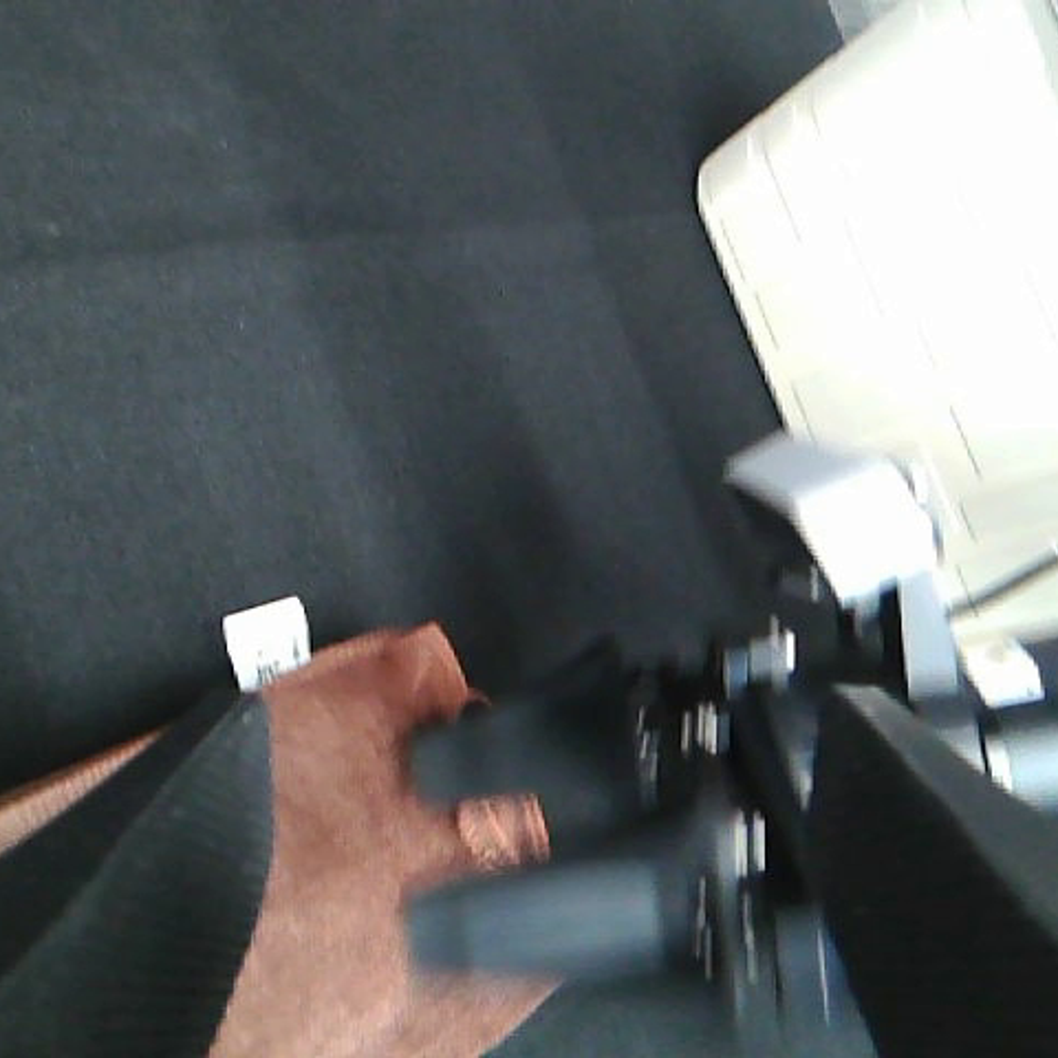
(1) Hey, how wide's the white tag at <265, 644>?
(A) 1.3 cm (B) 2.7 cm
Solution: (B)
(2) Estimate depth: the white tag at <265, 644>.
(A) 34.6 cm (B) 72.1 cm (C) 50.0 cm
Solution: (A)
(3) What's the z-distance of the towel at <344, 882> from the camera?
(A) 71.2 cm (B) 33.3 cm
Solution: (B)
